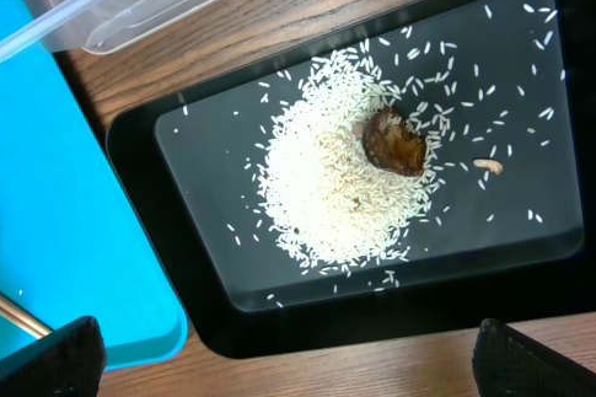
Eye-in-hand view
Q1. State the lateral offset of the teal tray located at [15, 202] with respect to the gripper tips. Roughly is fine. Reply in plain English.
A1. 0.22 m left, approximately.

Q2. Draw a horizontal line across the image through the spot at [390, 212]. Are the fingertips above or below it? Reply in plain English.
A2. In the image, the fingertips are below the spot at [390, 212].

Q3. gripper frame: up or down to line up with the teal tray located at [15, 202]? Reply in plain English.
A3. Shift down.

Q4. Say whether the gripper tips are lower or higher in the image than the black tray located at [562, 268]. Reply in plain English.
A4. In the image, the gripper tips appear lower than the black tray located at [562, 268].

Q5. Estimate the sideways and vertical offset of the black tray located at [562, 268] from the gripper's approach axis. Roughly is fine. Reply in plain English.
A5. Shift 0.17 m right and 0.07 m down.

